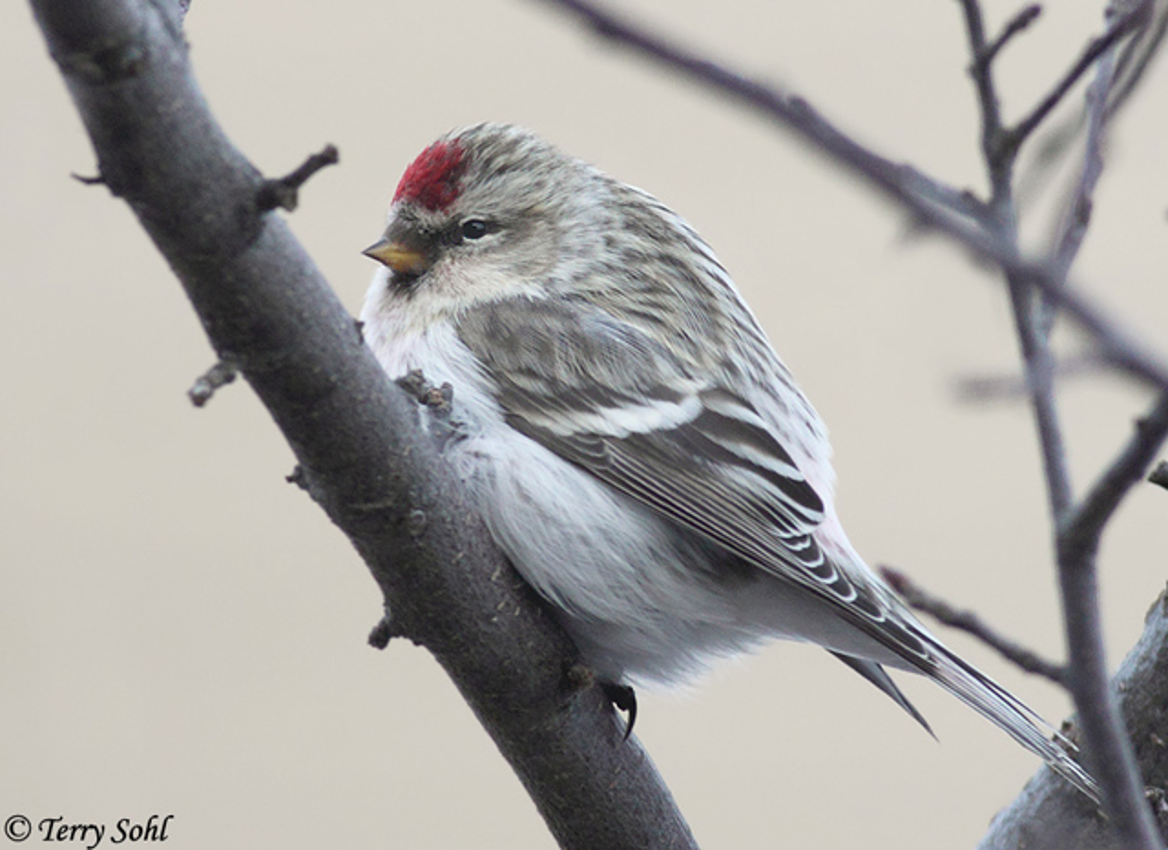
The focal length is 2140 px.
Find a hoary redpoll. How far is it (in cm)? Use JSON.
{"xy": [636, 425], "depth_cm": 28.3}
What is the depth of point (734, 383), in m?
0.30
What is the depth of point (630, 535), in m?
0.28
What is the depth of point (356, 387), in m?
0.23
